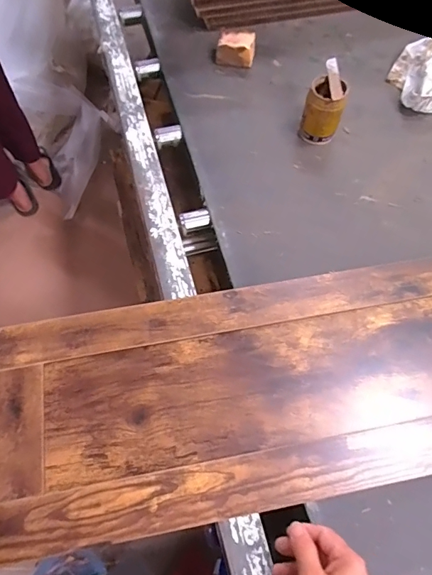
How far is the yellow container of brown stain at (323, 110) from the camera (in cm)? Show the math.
Opposite edges: (326, 76), (309, 143)
True size: about 11.7 cm
Size in pixels = sqrt((326 - 309)^2 + (143 - 76)^2) = 69 px
Focal length: about 400 px
Distance from the camera = focal length * true size / size in pixels = 400 * 11.7 / 69 = 67.8 cm
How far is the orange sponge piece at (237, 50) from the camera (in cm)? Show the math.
Opposite edges: (215, 50), (255, 50)
True size: about 7.7 cm
Size in pixels = 255 - 215 = 40 px
Distance from the camera = focal length * true size / size in pixels = 400 * 7.7 / 40 = 77.0 cm
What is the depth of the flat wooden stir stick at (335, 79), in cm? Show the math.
Opposite edges: (330, 58), (338, 100)
True size: about 6.9 cm
Size in pixels = sqrt((338 - 330)^2 + (100 - 58)^2) = 43 px
Distance from the camera = focal length * true size / size in pixels = 400 * 6.9 / 43 = 64.2 cm
